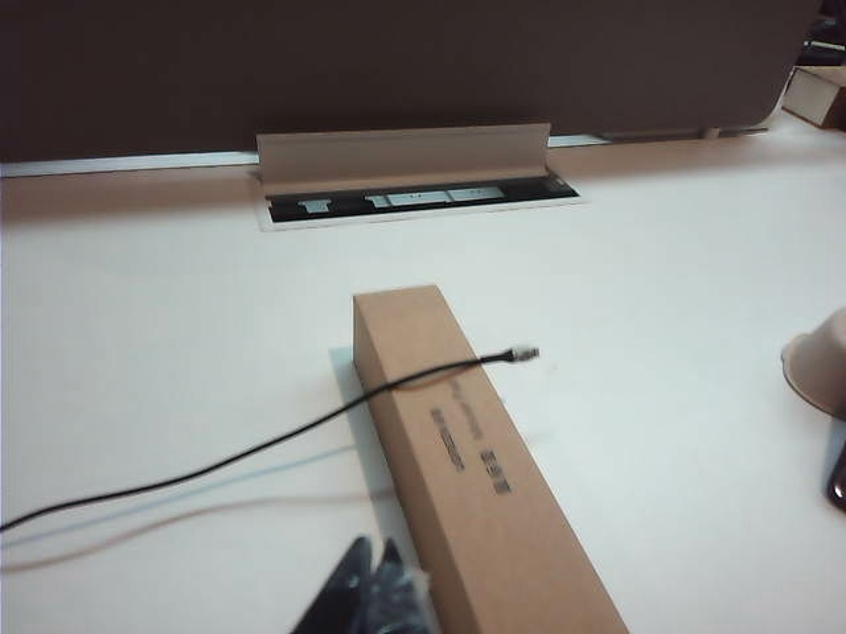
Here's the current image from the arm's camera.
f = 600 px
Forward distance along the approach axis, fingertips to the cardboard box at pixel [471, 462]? 18.7 centimeters along the approach axis.
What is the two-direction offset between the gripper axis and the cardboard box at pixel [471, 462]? Go 2.8 centimeters right and 15.1 centimeters down.
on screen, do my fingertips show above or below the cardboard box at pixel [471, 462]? The fingertips appear below the cardboard box at pixel [471, 462] in the picture.
